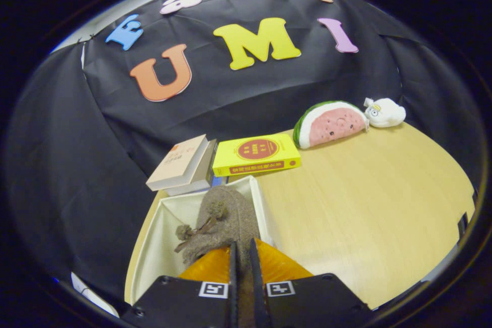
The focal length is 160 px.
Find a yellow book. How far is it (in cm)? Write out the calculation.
Location: (265, 153)
Opposite edges: (213, 159), (297, 149)
Apparent span = sqrt((297 - 213)^2 + (159 - 149)^2) = 85 px
Actual span ≈ 27.1 cm
Distance from the camera = focal length * actual span / apparent span = 160 * 27.1 / 85 = 51.0 cm
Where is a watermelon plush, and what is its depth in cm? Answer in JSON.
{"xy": [332, 120], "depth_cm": 47.5}
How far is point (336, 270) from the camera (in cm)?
19.6
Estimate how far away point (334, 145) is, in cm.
53.2
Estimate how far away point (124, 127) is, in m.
0.730
